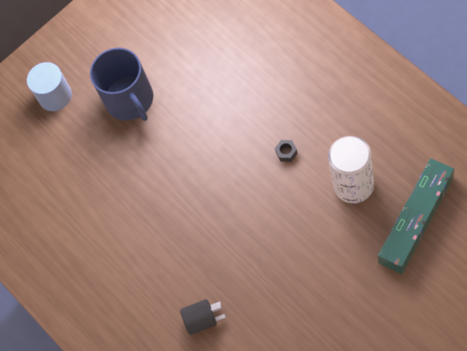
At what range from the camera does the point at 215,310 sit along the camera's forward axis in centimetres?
181.3

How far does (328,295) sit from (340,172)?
0.198m

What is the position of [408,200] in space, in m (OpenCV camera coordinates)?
(0.275, 0.040, 1.829)

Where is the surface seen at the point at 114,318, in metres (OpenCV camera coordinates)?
(-0.191, 0.229, 1.861)

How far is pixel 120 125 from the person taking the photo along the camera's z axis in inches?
78.83

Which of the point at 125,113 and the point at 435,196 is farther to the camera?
the point at 125,113

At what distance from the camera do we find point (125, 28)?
208.1 centimetres

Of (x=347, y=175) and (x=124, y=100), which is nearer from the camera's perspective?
(x=347, y=175)

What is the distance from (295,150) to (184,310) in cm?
32.6

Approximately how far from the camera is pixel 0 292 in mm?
2801

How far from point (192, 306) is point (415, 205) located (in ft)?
1.259

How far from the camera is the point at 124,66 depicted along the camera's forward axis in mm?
2004

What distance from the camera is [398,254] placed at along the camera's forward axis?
1795 mm

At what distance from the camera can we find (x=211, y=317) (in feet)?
5.897

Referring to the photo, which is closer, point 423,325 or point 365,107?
point 423,325

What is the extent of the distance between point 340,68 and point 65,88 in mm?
475

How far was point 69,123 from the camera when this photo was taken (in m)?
2.019

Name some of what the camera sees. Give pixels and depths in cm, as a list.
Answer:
- charger (201, 316): 179.7 cm
- mug (119, 77): 203.0 cm
